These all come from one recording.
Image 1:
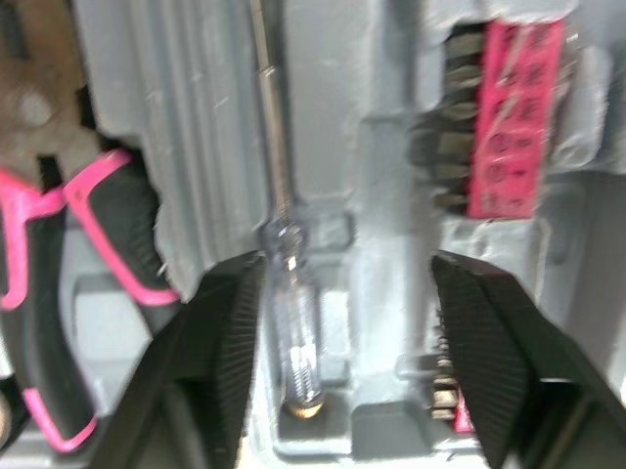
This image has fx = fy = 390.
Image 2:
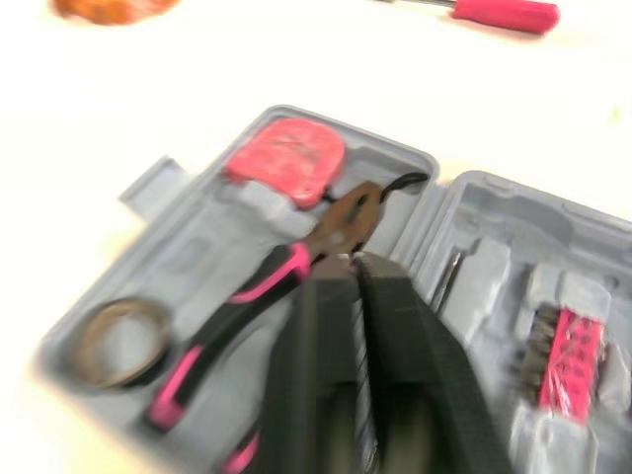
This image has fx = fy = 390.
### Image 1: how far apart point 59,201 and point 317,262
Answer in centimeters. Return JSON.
{"value_cm": 7.3}

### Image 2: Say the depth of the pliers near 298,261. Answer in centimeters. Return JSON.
{"value_cm": 18.9}

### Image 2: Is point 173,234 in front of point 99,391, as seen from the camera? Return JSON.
{"value": false}

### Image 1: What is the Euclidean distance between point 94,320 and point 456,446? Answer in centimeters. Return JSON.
{"value_cm": 12.8}

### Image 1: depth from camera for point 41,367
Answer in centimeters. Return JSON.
{"value_cm": 12.3}

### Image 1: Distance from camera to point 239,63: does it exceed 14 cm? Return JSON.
{"value": false}

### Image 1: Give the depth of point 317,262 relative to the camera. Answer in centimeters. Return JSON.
{"value_cm": 11.4}

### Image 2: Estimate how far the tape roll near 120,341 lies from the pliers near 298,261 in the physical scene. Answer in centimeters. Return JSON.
{"value_cm": 8.8}

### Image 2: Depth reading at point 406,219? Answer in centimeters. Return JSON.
{"value_cm": 20.4}

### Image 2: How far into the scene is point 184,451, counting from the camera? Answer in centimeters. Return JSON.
{"value_cm": 14.7}

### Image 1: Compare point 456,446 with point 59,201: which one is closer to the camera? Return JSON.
{"value": "point 59,201"}

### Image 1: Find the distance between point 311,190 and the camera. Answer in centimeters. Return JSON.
{"value_cm": 10.3}

